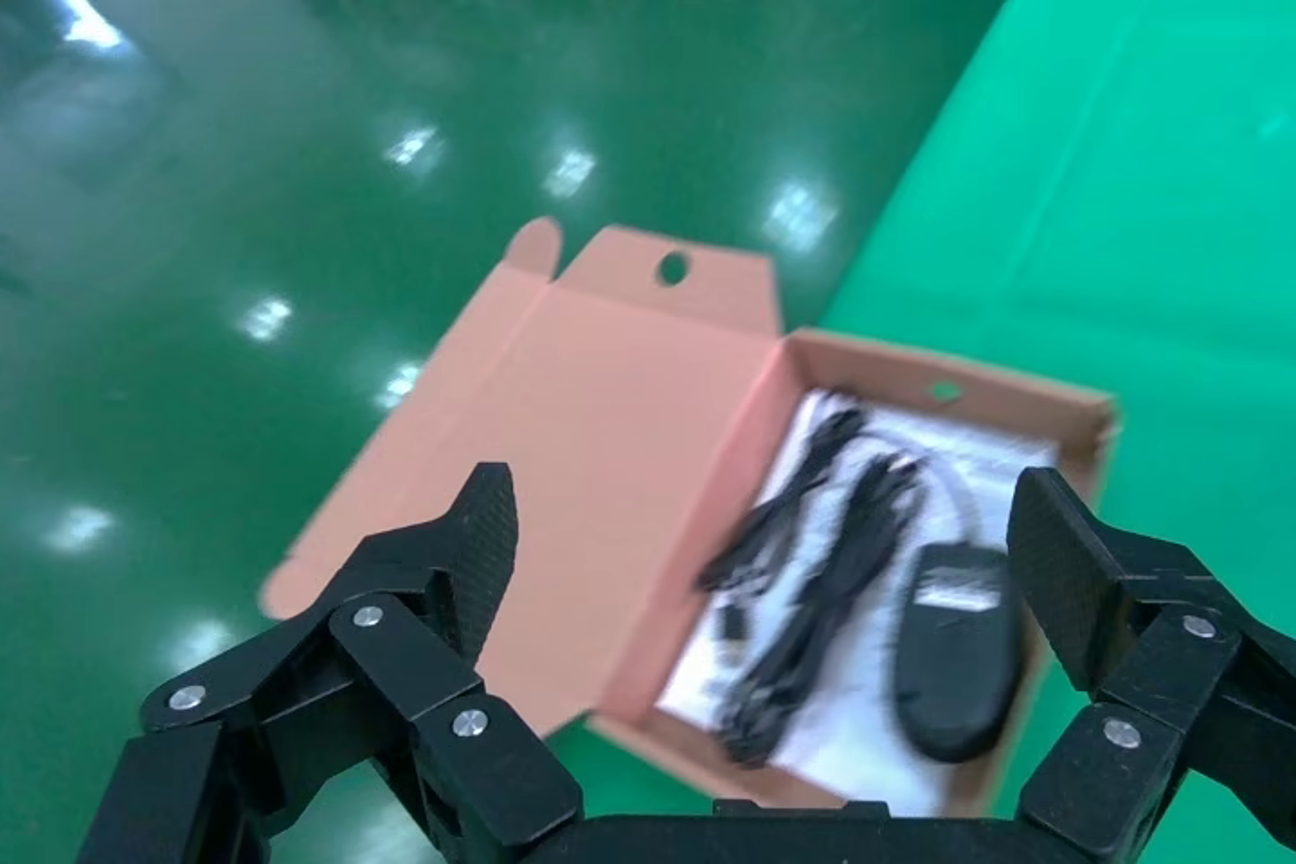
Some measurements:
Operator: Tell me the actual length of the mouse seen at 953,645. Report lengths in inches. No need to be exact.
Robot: Around 4 in
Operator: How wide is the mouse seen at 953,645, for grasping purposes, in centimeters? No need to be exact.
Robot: Around 6 cm
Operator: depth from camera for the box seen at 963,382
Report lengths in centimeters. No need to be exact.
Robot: Around 40 cm
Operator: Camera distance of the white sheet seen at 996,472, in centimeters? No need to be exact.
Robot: Around 40 cm
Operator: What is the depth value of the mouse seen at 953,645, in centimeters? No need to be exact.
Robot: Around 36 cm
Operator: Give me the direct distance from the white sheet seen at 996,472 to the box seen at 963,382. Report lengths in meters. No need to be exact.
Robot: Around 0.05 m
